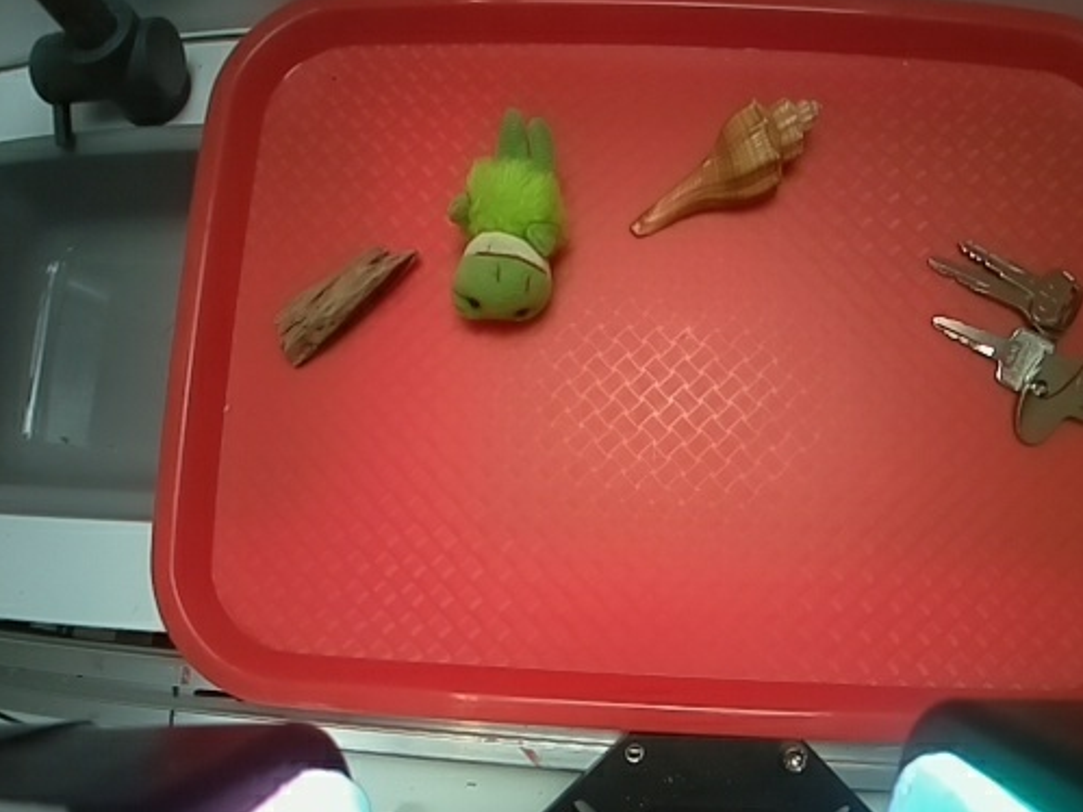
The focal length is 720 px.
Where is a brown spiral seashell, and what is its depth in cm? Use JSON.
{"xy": [730, 166], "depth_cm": 27.7}
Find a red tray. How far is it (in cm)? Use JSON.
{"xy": [660, 606], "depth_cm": 28.1}
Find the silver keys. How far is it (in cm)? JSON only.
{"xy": [1036, 348], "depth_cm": 28.1}
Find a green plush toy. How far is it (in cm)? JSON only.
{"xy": [506, 244], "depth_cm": 27.0}
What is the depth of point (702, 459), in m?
0.285
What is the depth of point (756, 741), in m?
0.240
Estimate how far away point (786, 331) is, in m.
0.289
